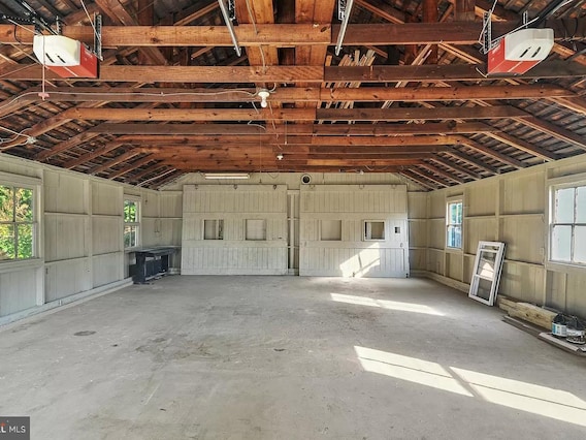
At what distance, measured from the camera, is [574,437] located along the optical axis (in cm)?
250

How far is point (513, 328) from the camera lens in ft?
17.0

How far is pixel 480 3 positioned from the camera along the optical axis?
3203 mm

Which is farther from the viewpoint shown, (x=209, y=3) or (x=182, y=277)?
(x=182, y=277)

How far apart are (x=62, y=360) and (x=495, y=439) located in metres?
4.45

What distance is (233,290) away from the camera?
7.97 metres

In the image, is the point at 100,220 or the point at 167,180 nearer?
the point at 100,220

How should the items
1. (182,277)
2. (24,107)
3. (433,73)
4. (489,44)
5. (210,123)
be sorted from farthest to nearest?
(182,277), (210,123), (24,107), (433,73), (489,44)

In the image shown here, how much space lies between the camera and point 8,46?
10.5 ft

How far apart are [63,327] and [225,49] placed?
5056 millimetres

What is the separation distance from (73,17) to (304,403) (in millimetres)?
4347

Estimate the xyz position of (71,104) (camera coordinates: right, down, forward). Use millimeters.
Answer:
(-3335, -1734, 4737)

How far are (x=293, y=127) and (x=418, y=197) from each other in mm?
6401

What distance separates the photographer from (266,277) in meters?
10.0

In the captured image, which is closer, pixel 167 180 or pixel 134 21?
pixel 134 21

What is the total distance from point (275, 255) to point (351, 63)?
23.8 feet

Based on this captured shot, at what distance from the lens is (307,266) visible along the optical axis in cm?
1032

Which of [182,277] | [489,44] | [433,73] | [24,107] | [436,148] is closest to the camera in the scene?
[489,44]

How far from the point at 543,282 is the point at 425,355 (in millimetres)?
3202

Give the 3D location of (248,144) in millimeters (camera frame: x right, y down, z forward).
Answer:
(-953, -1609, 6718)

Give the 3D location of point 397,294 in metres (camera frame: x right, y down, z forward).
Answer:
(2.50, 1.79, 7.63)

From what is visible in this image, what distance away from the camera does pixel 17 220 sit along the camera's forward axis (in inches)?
209

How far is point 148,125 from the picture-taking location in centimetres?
568
